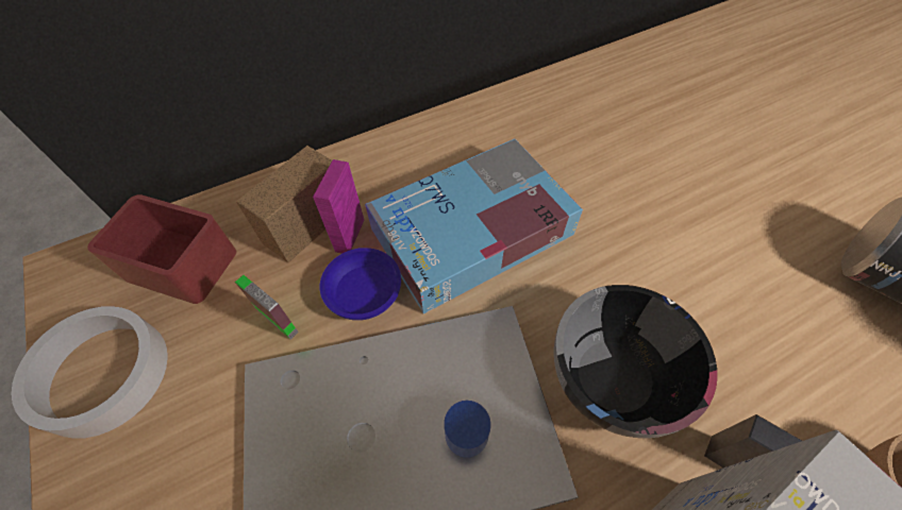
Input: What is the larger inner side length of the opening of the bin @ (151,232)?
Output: About 2.8 in.
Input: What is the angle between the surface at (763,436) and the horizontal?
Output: About 1°.
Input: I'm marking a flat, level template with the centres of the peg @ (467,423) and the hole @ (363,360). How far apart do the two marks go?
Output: About 3.6 in.
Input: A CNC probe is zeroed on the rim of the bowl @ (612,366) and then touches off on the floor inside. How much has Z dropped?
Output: About 1.8 in.
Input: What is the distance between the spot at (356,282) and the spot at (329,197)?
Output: About 3.1 in.
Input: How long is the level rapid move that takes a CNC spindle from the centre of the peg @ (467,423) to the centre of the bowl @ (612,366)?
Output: About 4.6 in.
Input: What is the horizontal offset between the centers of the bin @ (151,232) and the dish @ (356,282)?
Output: About 6.5 in.
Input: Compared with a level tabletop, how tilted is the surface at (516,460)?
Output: About 0°.
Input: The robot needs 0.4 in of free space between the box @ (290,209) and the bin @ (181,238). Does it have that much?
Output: Yep.
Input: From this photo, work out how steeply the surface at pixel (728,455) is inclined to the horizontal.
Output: About 90°.
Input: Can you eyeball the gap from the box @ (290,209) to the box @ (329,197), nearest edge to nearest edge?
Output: About 0.4 in.
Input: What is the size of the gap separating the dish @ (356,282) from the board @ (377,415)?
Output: About 0.5 in.
